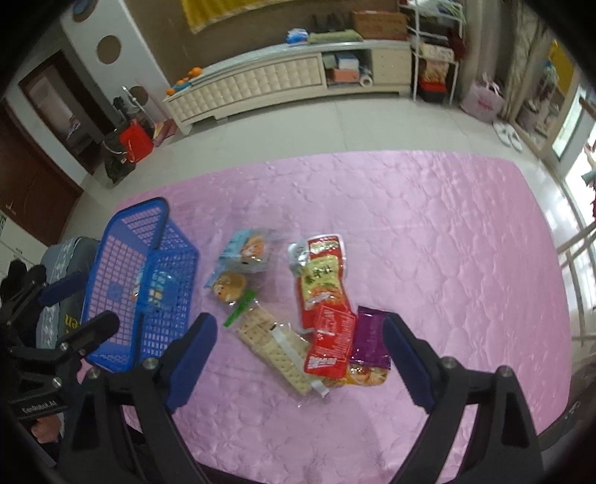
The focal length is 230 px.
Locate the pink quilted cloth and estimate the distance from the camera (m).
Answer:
(428, 231), 0.309 m

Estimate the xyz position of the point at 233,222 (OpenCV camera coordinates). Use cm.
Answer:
(-11.6, -5.4, 39.0)

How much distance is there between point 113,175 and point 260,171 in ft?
6.08

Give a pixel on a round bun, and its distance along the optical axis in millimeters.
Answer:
[229, 286], 309 millimeters

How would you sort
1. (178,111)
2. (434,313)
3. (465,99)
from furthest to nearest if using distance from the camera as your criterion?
(178,111), (465,99), (434,313)

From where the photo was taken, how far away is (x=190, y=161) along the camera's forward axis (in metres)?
1.25

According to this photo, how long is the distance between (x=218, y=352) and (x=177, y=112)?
66.46 inches

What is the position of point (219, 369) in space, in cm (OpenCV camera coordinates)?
(-11.5, 16.8, 28.4)

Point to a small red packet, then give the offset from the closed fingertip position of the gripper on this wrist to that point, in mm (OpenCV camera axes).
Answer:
(330, 343), offset (35, 68, 121)

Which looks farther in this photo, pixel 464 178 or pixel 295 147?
pixel 295 147

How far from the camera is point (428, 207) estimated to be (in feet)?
1.07

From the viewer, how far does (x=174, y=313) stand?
0.29m

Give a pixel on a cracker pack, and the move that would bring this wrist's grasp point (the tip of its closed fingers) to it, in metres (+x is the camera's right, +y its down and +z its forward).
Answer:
(276, 346), offset (-0.028, 0.074, 0.124)

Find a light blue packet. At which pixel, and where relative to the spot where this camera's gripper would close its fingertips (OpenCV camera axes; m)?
(248, 251), offset (-0.068, -0.038, 0.168)

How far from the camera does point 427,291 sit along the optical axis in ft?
0.90

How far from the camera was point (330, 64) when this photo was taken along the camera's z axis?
104.0 cm

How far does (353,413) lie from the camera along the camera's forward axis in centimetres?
22.7

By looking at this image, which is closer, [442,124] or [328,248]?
[328,248]

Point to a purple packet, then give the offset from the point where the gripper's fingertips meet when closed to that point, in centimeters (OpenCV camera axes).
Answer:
[369, 337], offset (8.6, 6.7, 12.9)

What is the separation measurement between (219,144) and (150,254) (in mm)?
1254

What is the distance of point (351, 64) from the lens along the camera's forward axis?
100.8 centimetres

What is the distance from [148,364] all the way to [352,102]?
1540 mm

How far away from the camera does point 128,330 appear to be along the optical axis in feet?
1.03
